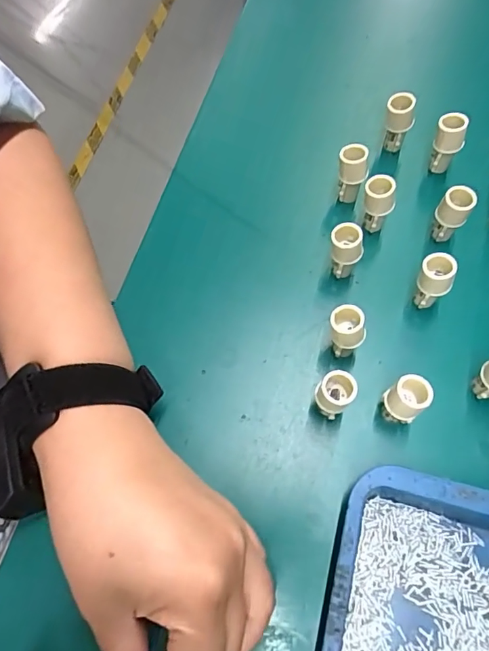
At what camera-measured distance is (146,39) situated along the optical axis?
4.483ft

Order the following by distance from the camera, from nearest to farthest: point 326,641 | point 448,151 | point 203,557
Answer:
1. point 203,557
2. point 326,641
3. point 448,151

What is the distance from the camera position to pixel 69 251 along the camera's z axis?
25.0 cm

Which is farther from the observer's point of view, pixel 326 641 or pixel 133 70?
pixel 133 70

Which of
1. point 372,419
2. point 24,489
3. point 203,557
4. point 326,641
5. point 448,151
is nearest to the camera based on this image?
point 203,557

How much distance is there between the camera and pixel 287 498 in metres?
0.255

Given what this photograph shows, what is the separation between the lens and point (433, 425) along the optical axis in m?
0.270

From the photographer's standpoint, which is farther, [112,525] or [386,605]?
[386,605]

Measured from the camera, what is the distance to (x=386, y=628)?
0.222 m

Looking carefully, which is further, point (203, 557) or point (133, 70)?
point (133, 70)

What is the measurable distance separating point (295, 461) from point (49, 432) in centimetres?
13.7

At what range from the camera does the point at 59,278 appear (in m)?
0.239

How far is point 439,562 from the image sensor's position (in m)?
0.233

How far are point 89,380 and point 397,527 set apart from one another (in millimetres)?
178

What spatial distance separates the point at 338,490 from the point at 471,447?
84 mm

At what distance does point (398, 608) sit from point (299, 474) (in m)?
0.080

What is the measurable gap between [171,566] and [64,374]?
0.329 feet

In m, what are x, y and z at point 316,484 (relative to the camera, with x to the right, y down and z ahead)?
(0.042, 0.092, 0.256)

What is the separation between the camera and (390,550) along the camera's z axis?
0.233 metres

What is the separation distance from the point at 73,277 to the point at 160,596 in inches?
6.40

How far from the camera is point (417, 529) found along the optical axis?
23.7 centimetres

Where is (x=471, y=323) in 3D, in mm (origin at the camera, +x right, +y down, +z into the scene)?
(148, -1, 290)

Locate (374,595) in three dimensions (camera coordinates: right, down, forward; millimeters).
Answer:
(66, 137, 225)
